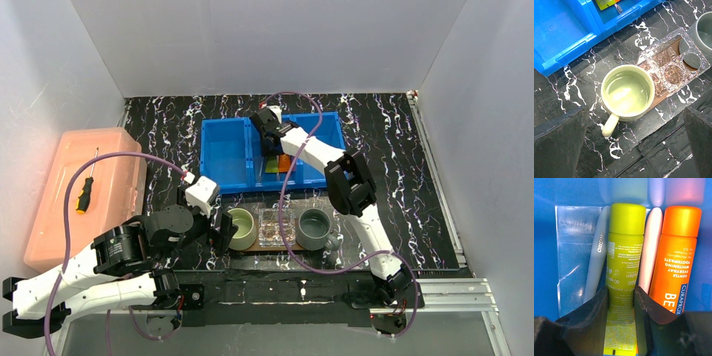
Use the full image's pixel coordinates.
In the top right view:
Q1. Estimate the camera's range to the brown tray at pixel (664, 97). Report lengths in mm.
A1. 361 millimeters

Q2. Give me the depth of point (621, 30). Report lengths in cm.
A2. 42.1 centimeters

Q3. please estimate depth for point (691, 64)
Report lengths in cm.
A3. 30.2 centimeters

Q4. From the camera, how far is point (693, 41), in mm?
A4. 306 millimeters

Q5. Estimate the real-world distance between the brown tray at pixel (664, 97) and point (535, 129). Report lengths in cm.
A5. 30.3 centimeters

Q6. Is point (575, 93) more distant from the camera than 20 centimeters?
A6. yes

